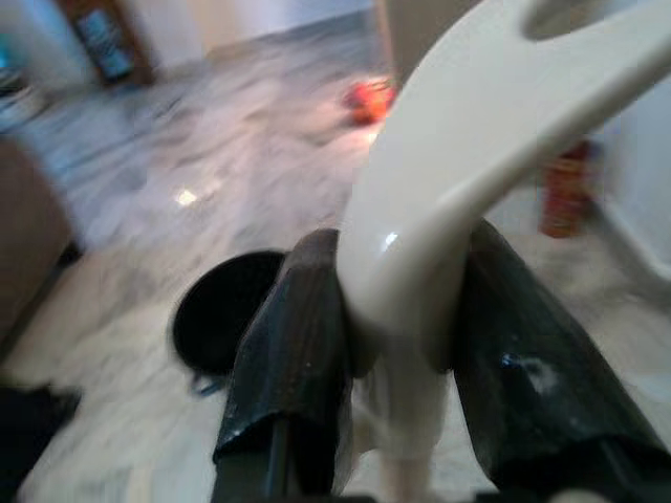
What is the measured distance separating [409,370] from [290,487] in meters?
0.041

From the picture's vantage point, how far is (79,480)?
881mm

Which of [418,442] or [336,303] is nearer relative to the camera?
[336,303]

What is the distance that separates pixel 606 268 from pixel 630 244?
0.080m

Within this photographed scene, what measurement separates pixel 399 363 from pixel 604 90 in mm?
65

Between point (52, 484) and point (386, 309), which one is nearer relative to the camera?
point (386, 309)

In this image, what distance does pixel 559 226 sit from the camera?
101.8cm

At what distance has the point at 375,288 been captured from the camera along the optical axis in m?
0.064

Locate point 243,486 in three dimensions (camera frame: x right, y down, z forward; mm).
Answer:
(-19, 50, 88)

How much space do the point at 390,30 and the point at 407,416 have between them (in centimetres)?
98.9

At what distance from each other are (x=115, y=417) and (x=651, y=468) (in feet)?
3.603

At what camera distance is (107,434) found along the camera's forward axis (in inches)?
36.90

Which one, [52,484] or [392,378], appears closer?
[392,378]

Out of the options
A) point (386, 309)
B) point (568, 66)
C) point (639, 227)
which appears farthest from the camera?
point (639, 227)

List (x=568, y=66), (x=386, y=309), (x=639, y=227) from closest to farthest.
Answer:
(x=386, y=309), (x=568, y=66), (x=639, y=227)

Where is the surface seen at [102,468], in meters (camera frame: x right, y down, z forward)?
(-0.487, 0.468, 0.887)

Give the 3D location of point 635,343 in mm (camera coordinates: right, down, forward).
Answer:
(593, 194, 839)

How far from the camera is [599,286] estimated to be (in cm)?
93.0

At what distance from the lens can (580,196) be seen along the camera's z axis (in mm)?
952

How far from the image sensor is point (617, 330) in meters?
0.859

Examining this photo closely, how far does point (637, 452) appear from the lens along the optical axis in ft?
0.271

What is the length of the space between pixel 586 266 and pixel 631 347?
204 mm

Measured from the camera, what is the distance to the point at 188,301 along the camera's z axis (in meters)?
0.807
